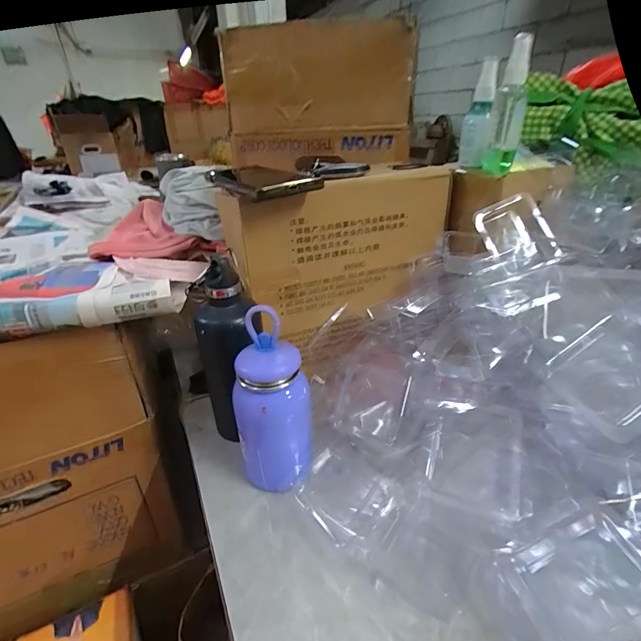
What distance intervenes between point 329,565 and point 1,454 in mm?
393

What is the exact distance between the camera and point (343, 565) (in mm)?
324

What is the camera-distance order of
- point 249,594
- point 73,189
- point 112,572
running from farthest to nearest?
point 73,189
point 112,572
point 249,594

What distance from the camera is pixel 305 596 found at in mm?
307

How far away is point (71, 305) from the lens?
1.212 ft

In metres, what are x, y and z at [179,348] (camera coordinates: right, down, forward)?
(-0.232, 0.046, 0.619)

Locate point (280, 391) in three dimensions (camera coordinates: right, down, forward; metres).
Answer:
(-0.036, 0.063, 0.335)

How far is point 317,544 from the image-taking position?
1.116 ft

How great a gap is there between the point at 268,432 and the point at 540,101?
0.566 m

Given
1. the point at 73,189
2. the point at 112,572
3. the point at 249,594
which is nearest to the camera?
the point at 249,594

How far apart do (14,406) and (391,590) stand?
0.439 m

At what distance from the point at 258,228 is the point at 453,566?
37.8 cm

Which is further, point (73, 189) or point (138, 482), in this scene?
point (73, 189)

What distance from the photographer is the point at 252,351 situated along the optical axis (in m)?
0.346

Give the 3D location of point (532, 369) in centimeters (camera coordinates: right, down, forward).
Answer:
(22.0, 5.1, 39.0)

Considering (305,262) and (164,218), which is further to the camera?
(164,218)

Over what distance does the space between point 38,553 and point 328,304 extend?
1.723 ft

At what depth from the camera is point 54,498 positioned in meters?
0.493

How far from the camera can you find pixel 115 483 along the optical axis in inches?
20.78

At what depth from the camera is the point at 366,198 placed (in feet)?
1.472

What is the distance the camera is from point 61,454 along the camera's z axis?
0.467m

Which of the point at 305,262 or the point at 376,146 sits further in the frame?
the point at 376,146

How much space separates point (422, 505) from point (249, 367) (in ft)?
0.672
